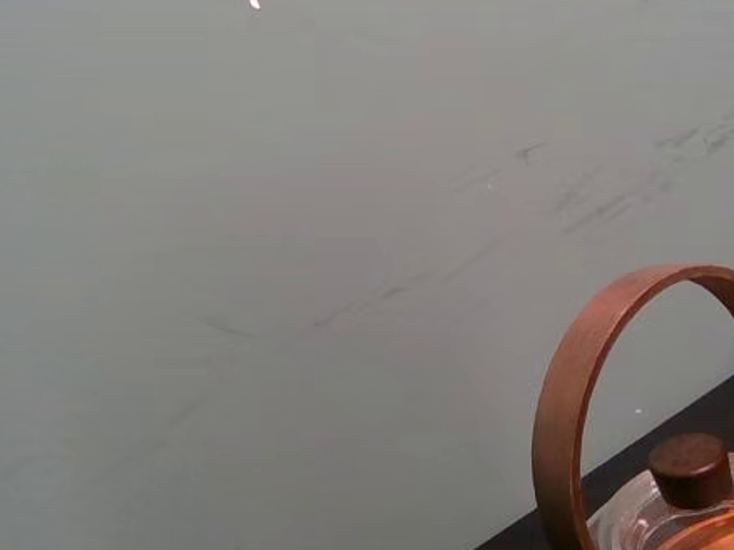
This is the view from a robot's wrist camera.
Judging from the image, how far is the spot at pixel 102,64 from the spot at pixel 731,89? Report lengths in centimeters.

39.4 centimetres.

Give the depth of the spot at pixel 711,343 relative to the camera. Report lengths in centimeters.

44.7 centimetres.

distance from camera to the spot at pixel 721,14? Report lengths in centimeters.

42.7 centimetres.

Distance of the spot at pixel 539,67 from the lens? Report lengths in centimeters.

40.5 centimetres.

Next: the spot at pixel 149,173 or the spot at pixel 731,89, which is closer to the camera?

The spot at pixel 149,173.

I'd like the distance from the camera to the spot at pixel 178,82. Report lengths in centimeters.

37.1 centimetres.

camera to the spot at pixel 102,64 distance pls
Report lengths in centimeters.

36.4 centimetres.

